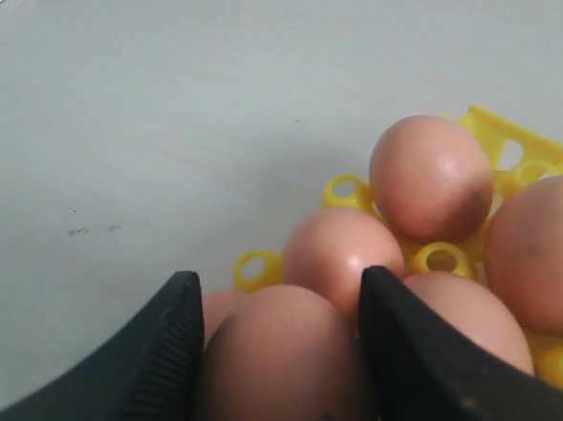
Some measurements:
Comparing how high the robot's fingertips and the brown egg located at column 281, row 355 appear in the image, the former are higher.
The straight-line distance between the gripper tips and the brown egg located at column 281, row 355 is 0.029 meters.
